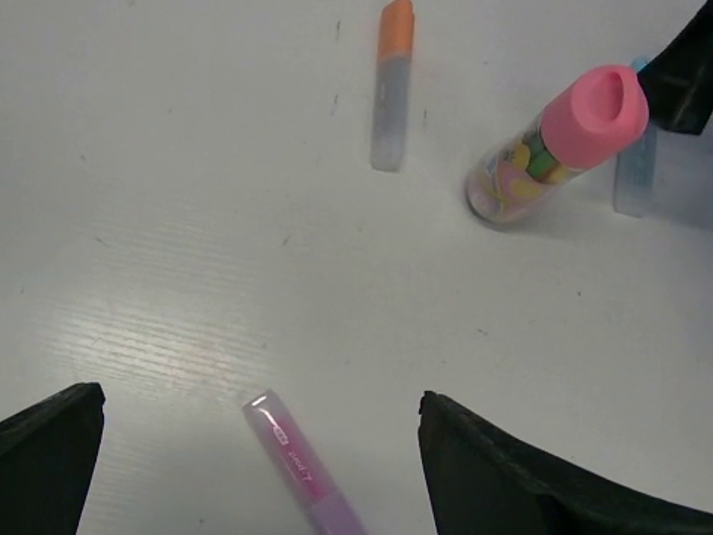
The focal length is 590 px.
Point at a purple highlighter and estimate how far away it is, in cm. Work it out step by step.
Position in the image: (337, 525)
Edge pixels: (294, 489), (326, 470)
Size in the image = √((326 - 294)² + (489 - 470)²) = 37 px
True size ≈ 2.3 cm
Depth = focal length · true size / size in the image = 590 · 2.3 / 37 = 36.7 cm
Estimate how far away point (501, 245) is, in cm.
39.6
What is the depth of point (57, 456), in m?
0.121
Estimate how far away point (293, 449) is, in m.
0.349
